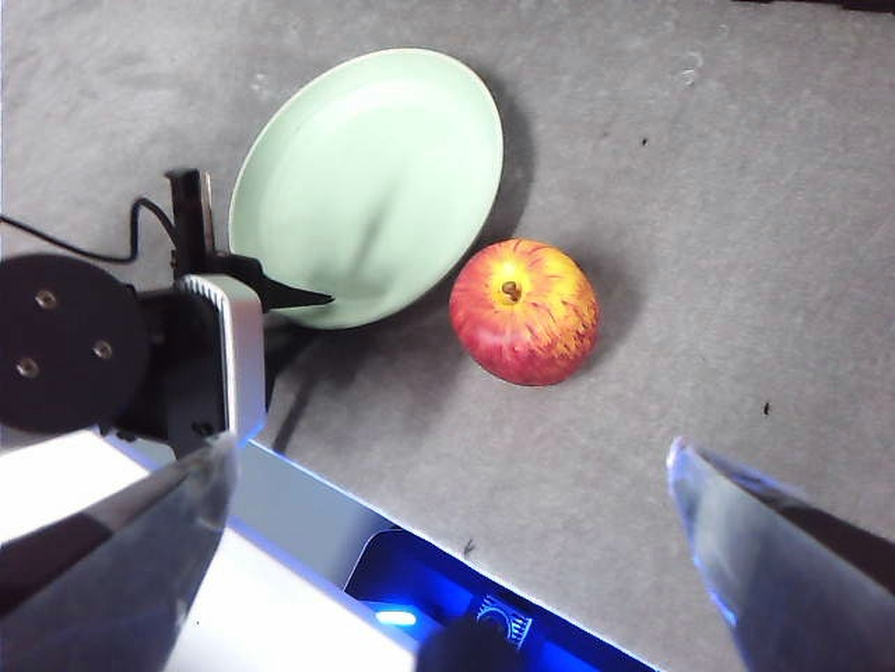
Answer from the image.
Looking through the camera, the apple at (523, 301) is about 12 in away.
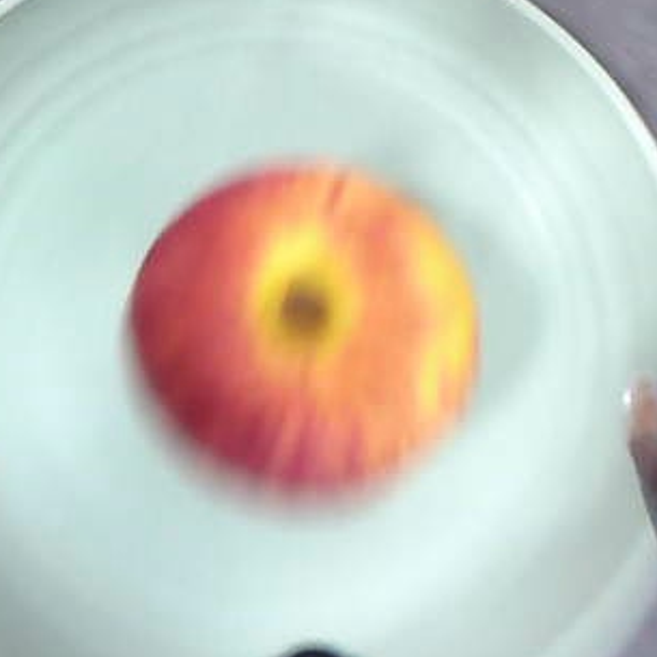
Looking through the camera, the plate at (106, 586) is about 9 in away.
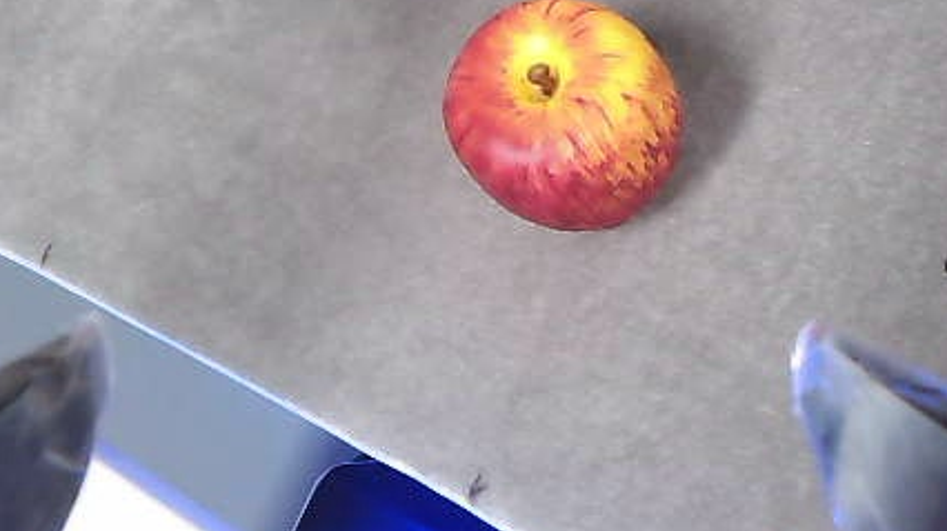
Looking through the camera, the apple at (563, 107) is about 12 in away.
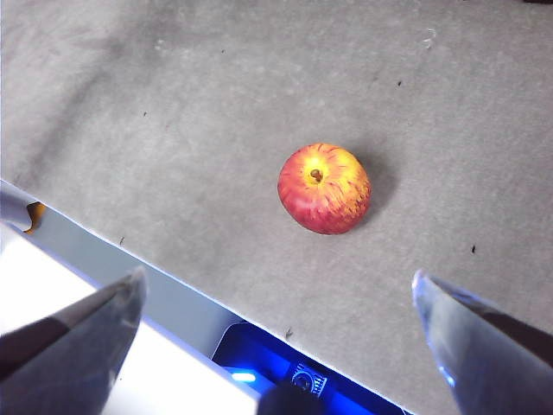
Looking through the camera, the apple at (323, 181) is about 12 in away.
